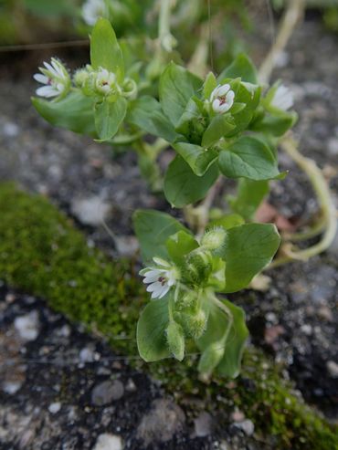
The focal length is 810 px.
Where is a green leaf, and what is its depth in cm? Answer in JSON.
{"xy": [232, 340], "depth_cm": 15.4}
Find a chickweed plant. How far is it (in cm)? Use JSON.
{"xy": [194, 172], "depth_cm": 14.6}
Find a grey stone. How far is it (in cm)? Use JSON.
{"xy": [161, 422], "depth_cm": 15.2}
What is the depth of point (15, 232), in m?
0.185
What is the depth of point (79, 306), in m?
0.170
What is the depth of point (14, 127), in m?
0.215
